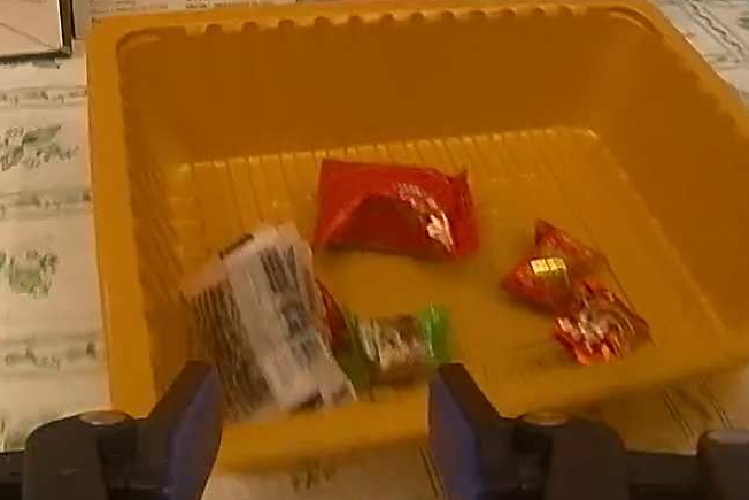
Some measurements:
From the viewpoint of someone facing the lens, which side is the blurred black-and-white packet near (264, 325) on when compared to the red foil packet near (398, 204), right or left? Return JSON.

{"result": "right"}

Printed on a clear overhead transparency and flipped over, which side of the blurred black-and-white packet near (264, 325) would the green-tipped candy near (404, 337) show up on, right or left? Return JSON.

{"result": "left"}

